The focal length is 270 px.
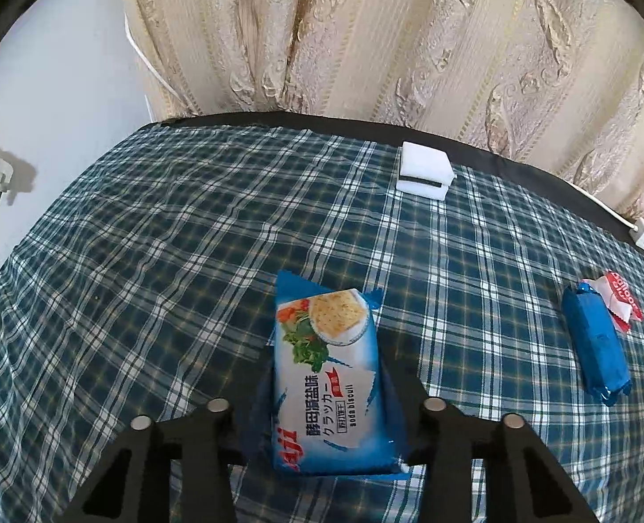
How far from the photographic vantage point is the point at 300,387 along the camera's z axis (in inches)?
3.75

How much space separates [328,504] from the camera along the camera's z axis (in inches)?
3.16

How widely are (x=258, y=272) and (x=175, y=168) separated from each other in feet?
0.594

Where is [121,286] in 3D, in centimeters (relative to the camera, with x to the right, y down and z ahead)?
(-13.9, 1.5, 15.1)

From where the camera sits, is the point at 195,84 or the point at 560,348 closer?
the point at 560,348

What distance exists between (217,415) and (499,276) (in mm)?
188

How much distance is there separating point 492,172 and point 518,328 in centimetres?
21.2

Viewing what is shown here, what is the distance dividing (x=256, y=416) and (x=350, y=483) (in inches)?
2.27

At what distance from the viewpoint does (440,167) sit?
0.207m

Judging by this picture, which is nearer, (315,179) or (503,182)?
(315,179)

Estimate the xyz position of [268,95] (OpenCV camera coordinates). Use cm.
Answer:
(-7.3, -22.4, 31.3)

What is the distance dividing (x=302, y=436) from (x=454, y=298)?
11.9 centimetres

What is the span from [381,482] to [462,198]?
0.233 metres

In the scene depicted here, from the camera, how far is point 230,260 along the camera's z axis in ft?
0.550

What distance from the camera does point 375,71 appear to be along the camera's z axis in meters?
0.265

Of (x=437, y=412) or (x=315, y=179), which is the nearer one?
(x=437, y=412)

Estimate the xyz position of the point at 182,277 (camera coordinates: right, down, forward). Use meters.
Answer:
(-0.089, 0.009, 0.158)

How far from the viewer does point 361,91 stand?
29.6cm

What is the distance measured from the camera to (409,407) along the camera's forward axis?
73 mm

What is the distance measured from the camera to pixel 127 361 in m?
0.118

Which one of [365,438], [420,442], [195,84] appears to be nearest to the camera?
[420,442]

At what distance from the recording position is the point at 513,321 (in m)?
0.140

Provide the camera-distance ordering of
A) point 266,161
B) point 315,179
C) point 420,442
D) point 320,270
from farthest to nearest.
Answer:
point 266,161, point 315,179, point 320,270, point 420,442
